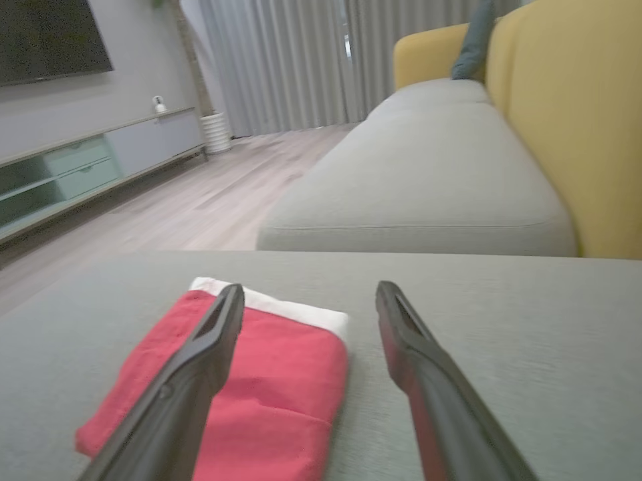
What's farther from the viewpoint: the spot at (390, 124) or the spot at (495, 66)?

The spot at (495, 66).

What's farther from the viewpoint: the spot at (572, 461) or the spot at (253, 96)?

The spot at (253, 96).

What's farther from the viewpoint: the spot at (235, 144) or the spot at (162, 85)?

The spot at (235, 144).

